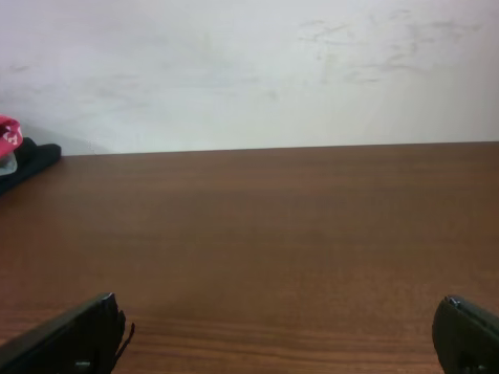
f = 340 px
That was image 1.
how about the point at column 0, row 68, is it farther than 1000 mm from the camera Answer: no
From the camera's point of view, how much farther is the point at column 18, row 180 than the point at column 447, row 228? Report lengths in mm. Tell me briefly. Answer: 247 mm more distance.
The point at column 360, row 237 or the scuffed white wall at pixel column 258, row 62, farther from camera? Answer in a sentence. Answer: That's the scuffed white wall at pixel column 258, row 62.
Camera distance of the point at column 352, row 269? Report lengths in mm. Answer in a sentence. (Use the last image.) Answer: It's roughly 335 mm from the lens.
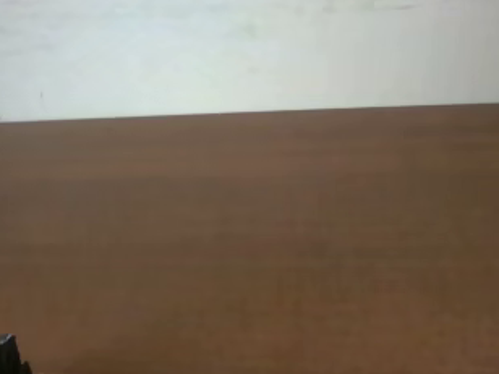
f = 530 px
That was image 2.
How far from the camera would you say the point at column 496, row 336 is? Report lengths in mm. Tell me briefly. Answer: Close to 306 mm.
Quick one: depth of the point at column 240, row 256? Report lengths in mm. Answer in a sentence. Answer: I'd estimate 393 mm.
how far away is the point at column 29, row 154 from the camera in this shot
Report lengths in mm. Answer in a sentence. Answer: The depth is 583 mm.
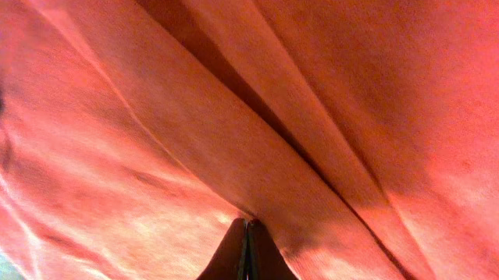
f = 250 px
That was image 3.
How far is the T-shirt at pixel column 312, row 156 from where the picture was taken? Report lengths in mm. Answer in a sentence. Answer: That's 92 mm.
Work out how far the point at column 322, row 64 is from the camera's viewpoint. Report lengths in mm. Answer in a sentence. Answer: That's 85 mm.
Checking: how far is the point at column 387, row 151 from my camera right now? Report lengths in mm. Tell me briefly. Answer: 87 mm, roughly.
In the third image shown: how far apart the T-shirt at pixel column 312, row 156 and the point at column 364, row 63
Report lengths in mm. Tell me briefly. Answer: About 36 mm.
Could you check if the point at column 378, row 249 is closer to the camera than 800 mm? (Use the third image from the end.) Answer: yes
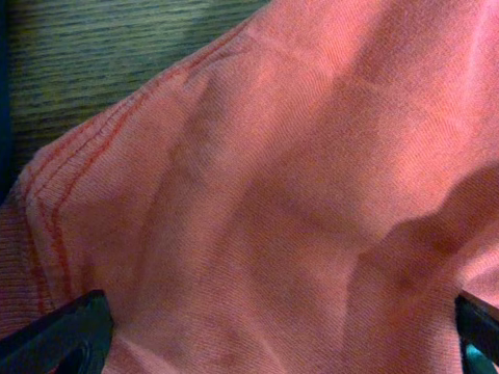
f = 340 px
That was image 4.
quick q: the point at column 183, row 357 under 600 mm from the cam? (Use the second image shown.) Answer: yes
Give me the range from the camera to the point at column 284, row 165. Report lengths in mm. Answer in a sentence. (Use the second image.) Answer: It's 504 mm away.
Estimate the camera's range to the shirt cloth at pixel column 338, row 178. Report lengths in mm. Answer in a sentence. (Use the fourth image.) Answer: It's 96 mm away.
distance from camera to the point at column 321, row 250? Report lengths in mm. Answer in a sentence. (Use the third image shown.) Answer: It's 98 mm away.
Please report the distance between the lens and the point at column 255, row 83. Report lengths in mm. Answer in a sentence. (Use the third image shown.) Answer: The point at column 255, row 83 sits about 90 mm away.
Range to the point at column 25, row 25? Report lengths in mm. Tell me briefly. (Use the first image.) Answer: Somewhere near 595 mm.
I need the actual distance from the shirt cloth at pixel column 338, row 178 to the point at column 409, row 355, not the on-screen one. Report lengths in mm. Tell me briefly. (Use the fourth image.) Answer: roughly 54 mm
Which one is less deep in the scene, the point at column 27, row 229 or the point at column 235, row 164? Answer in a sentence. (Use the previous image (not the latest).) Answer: The point at column 235, row 164 is closest.
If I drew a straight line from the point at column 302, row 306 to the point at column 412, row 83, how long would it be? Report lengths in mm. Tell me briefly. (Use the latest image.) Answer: Approximately 72 mm.
